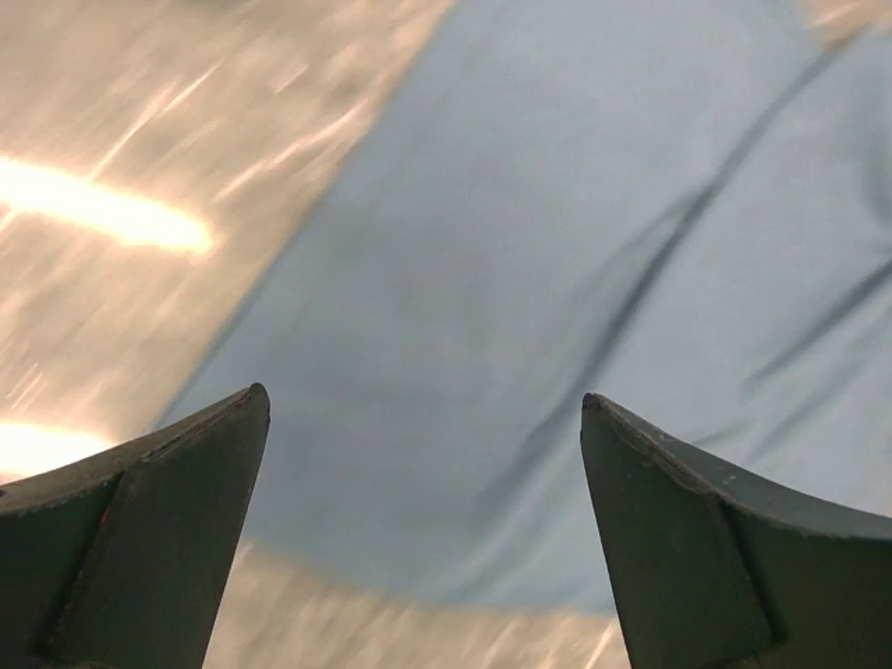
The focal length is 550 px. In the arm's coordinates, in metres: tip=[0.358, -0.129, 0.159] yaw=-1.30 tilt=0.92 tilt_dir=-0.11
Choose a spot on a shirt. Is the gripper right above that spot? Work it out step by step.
Shirt: pixel (558, 251)
Going straight down, the gripper lands at: (307, 358)
Offset right in the picture ≈ 0.154 m
Offset up in the picture ≈ 0.063 m
Picture right, in the arm's axes = (cos(yaw), sin(yaw)) = (cos(-1.30), sin(-1.30)) = (0.267, -0.964)
Picture up, in the arm's axes = (-sin(yaw), cos(yaw)) = (0.964, 0.267)
Move = offset right × picture right + offset up × picture up = 0.154 × (0.267, -0.964) + 0.063 × (0.964, 0.267) = (0.102, -0.132) m
New position = tip + move = (0.358, -0.129) + (0.102, -0.132) = (0.460, -0.261) m
Distance to move = √(0.102² + (-0.132)²) = 0.167 m
Lined up (within 0.02 m)? 0.167 ≥ 0.02, so no
